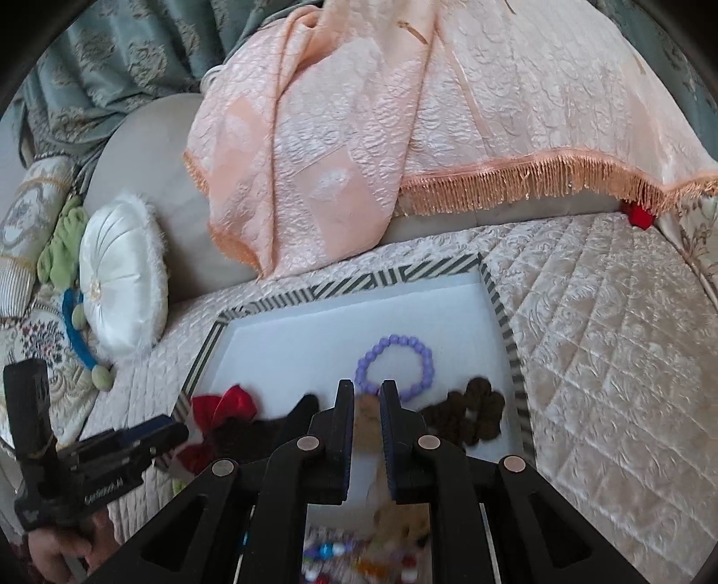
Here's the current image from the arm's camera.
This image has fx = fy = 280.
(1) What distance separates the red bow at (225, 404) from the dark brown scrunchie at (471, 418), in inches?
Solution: 8.6 in
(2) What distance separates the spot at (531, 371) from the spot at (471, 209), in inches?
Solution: 8.4 in
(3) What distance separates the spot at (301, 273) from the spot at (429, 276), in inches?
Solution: 8.7 in
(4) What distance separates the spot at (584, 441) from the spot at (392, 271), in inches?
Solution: 8.9 in
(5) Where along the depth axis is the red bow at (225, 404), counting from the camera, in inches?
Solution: 9.4 in
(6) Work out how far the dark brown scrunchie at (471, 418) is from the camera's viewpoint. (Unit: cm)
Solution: 15.8 cm
